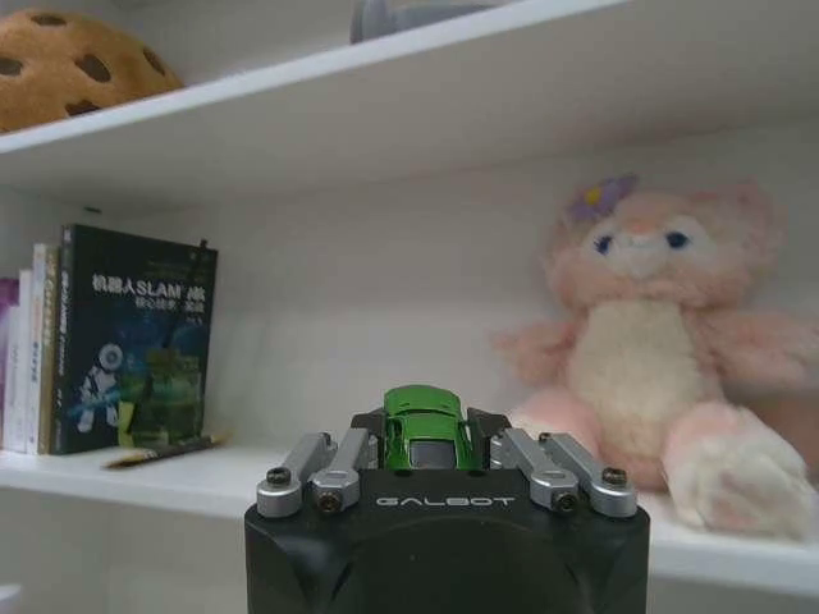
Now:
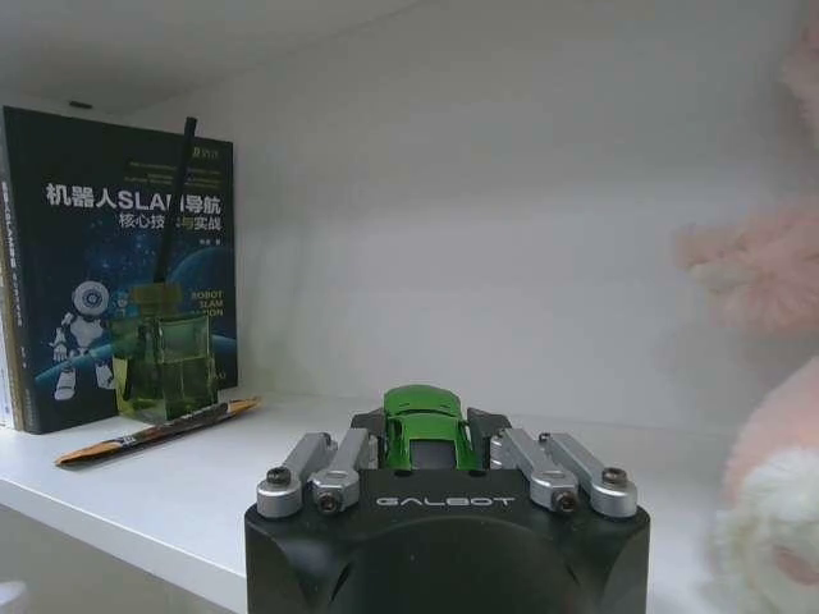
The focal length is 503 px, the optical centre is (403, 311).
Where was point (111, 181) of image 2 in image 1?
[134, 274]
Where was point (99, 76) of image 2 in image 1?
[123, 197]
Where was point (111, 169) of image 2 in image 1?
[135, 266]
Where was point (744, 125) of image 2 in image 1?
[531, 279]
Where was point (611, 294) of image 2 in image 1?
[466, 367]
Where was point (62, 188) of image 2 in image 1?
[102, 278]
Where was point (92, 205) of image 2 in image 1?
[120, 291]
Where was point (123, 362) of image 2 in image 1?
[130, 405]
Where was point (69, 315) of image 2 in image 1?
[95, 368]
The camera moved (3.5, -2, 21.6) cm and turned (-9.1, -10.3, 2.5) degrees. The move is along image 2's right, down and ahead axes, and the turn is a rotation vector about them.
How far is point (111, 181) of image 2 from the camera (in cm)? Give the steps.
Match in image 1: (134, 274)
Lens distortion: small
Corrected for the turn = (134, 274) rotated by (9.1, 10.3, -2.5) degrees = (234, 207)
Shift in x = 234 - 111 = 123 px
Pixels from centre = 234 - 403 = -169 px
Depth = (focal length * move right - pixels from centre * move ahead) / shift = (503 * 3.5 - (-169) * 21.6) / 123 = (1760.5 - (-3650.4)) / 123 = 5410.9 / 123 = 44.0 cm
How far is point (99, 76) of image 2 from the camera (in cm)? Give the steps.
Match in image 1: (123, 197)
Lens distortion: small
Corrected for the turn = (123, 197) rotated by (9.1, 10.3, -2.5) degrees = (216, 132)
Shift in x = 216 - 99 = 117 px
Pixels from centre = 216 - 403 = -187 px
Depth = (focal length * move right - pixels from centre * move ahead) / shift = (503 * 3.5 - (-187) * 21.6) / 117 = (1760.5 - (-4039.2)) / 117 = 5799.7 / 117 = 49.6 cm
